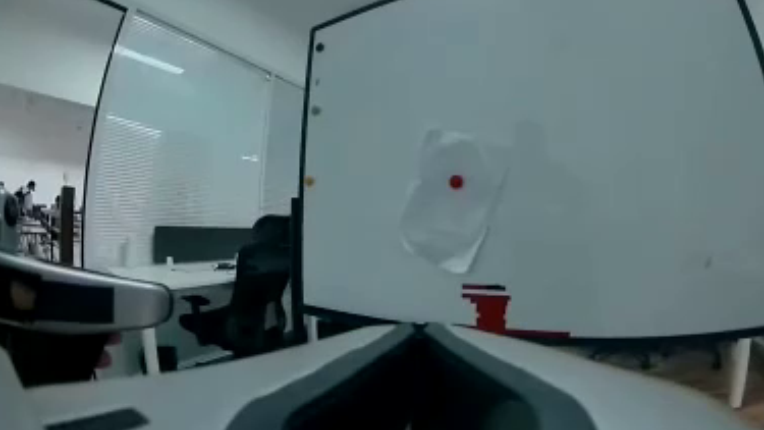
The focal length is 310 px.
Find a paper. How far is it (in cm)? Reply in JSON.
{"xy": [453, 200], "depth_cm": 67.5}
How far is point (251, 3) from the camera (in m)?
2.391
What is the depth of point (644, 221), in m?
0.504
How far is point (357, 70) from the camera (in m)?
0.845
